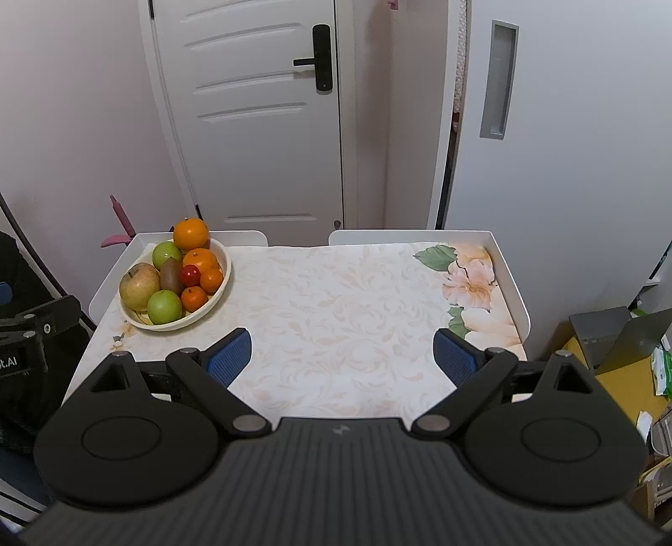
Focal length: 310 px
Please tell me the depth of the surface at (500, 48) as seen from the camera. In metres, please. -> 0.343 metres
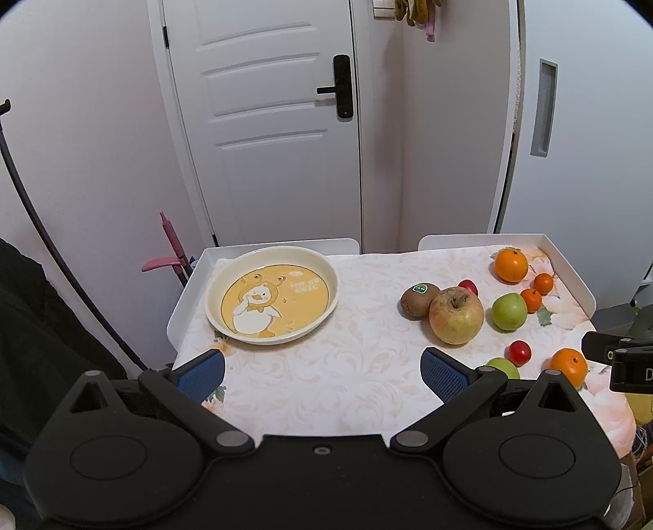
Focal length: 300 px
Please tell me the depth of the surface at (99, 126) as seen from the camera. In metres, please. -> 0.660 metres
